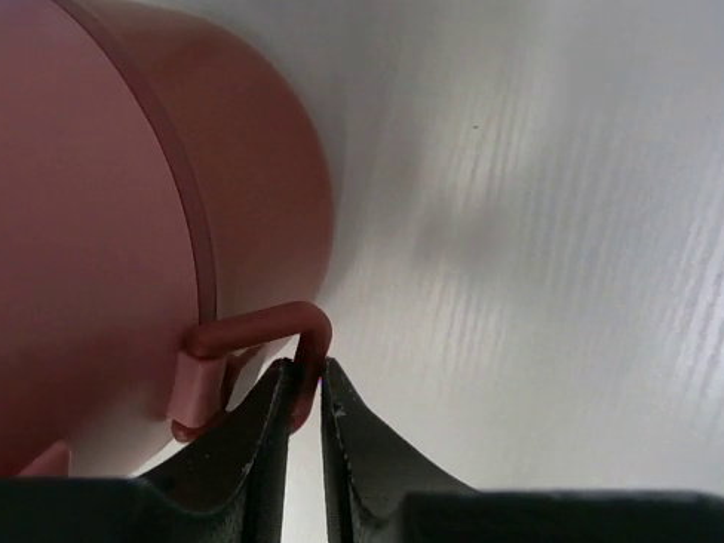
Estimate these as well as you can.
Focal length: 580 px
I want to know how far the spot at (64, 137) is from the spot at (419, 165). Answer in centimeters. 12.6
From where this photo was taken, how far away is the spot at (534, 365), in centimeters? 20.6
the camera and the spot at (64, 137) more than 20 cm apart? Yes or no? No.
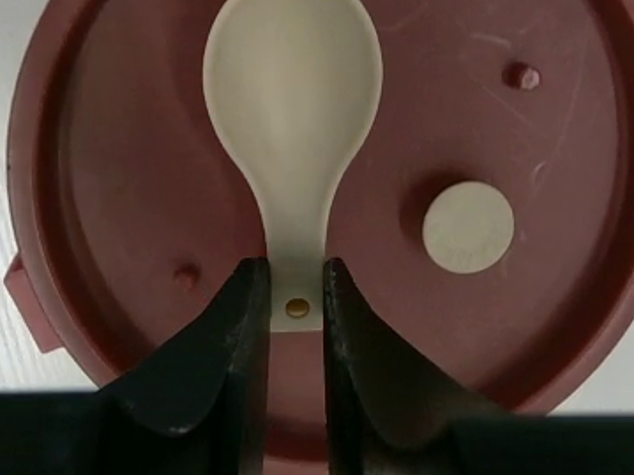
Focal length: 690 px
I want to know how far the spot at (364, 415) is from the spot at (435, 316). Answer in centimeters. 9.8
From where this photo was taken, how far away is the spot at (594, 60), in centimeters? 15.2
the camera and the spot at (435, 316) more than 12 cm apart? Yes or no? Yes.
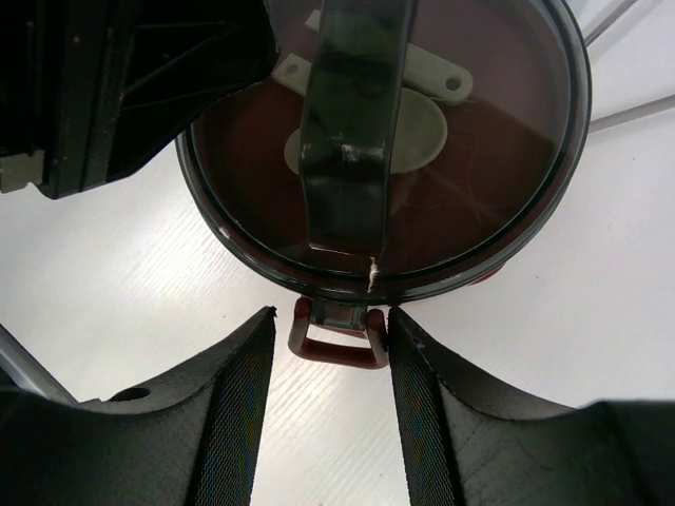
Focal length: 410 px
I want to know how far the spot at (479, 375) is from the spot at (460, 399). Answer in centimeters. 1.7
From where this photo was taken, how far away is the spot at (479, 375), in centimeters? 8.7
the camera and the spot at (381, 102) more than 7 cm apart? Yes or no? Yes.
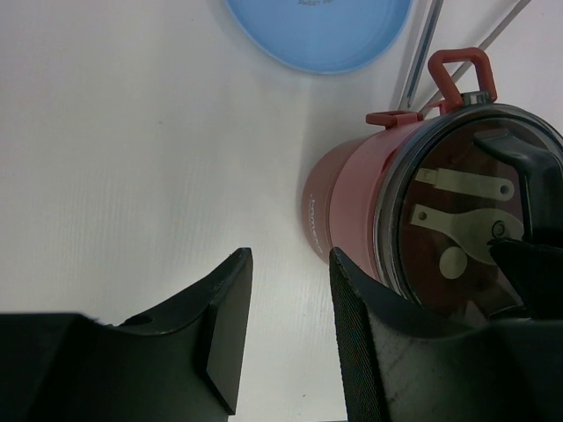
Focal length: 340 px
I want to know how far the spot at (120, 267) is from the spot at (281, 79). Answer in centimeters. 23.8
From where this photo was taken, how far away is the spot at (301, 185), in centimeters? 35.5
the camera and the spot at (281, 79) more than 60 cm apart? Yes or no? No.
